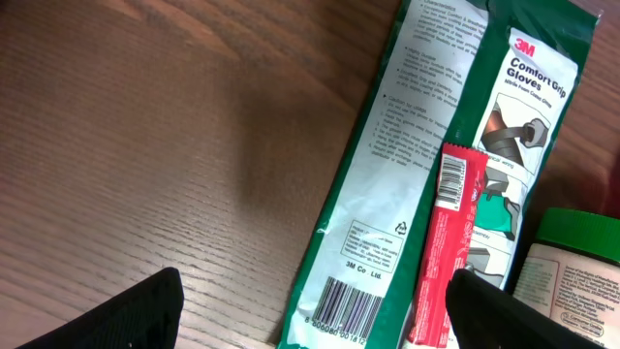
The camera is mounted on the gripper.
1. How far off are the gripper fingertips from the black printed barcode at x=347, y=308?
0.109 metres
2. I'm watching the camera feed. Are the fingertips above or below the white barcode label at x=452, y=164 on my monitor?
Below
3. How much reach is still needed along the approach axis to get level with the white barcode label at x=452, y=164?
0.107 metres
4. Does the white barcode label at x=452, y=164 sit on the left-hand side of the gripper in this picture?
No
